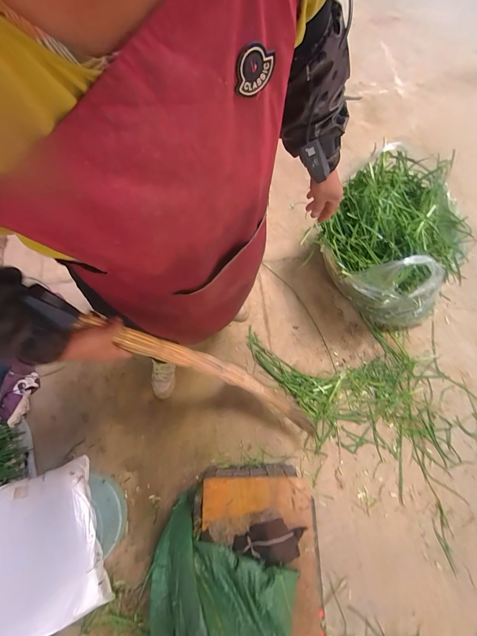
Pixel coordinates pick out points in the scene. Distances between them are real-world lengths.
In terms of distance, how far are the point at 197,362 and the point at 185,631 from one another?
592mm

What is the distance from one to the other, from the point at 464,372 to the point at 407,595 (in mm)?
788

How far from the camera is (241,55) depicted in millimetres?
208

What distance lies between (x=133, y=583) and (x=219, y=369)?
0.822m

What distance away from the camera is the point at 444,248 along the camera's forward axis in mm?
900

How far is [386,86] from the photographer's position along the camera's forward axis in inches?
61.75

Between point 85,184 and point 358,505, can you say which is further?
point 358,505

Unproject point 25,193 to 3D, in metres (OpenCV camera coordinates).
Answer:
(-0.144, -0.085, 0.193)

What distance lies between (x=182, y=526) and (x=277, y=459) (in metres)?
0.405

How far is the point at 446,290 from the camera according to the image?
1209mm

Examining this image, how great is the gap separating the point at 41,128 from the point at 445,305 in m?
1.419

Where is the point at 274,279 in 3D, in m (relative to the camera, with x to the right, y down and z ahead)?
(0.158, -0.169, 1.262)

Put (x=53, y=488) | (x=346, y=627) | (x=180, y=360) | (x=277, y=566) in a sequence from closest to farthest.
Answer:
(x=180, y=360) < (x=277, y=566) < (x=53, y=488) < (x=346, y=627)

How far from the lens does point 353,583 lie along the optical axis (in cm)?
93.8

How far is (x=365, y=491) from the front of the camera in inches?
40.06

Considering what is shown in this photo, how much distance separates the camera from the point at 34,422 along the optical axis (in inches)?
42.28

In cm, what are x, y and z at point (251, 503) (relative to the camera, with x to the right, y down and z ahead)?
(3.5, 50.4, 77.1)

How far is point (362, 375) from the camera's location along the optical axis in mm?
1124

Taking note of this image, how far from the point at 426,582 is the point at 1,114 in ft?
4.805

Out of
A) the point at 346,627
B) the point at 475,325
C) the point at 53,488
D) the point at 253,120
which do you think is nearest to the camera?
the point at 253,120

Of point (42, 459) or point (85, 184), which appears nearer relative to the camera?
point (85, 184)

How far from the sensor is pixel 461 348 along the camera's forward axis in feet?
3.682

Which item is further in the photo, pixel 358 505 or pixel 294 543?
pixel 358 505
